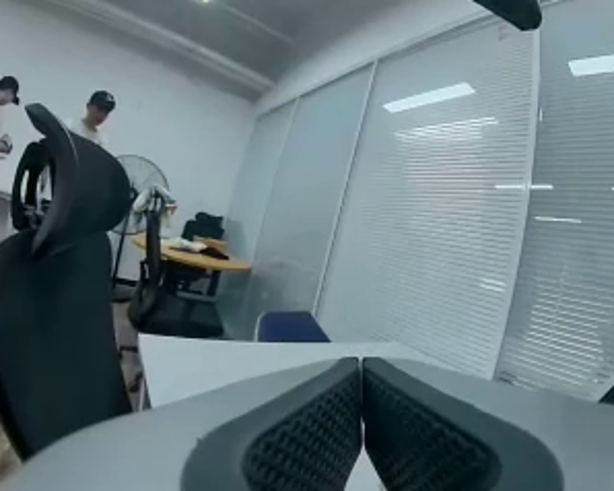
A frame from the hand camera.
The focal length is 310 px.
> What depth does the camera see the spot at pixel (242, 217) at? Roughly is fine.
~3.3 m
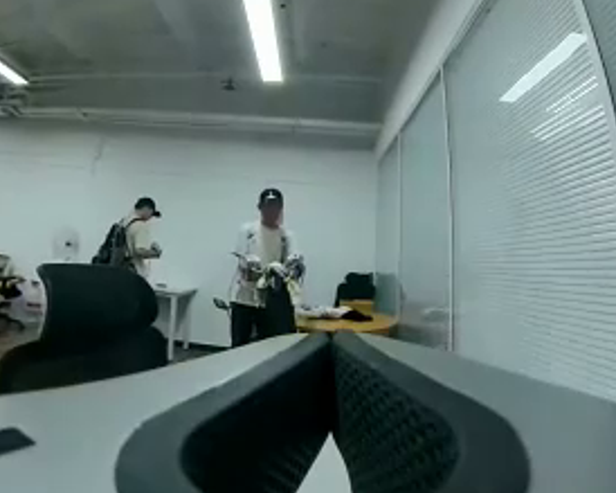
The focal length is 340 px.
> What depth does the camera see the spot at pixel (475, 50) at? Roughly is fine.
~1.3 m
